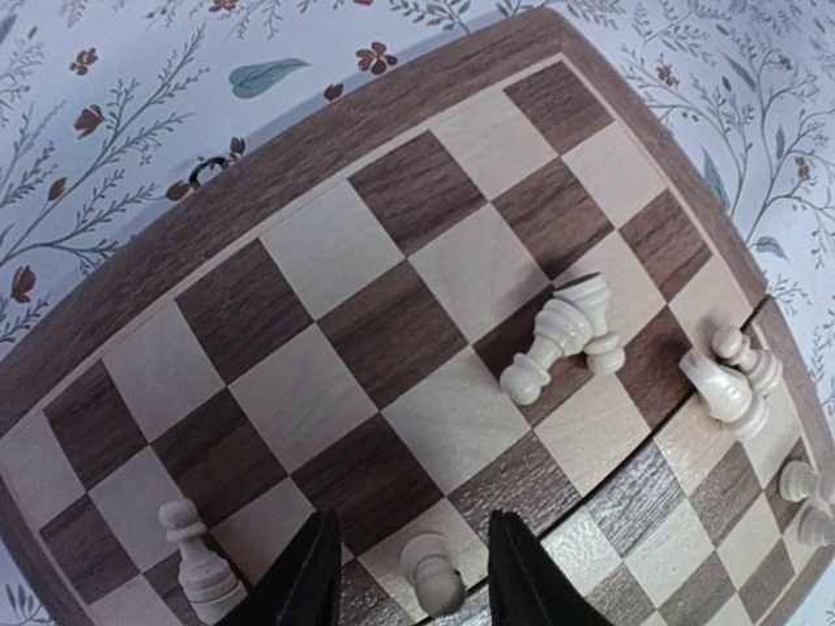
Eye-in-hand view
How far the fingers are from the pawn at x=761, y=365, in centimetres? 12.1 centimetres, roughly.
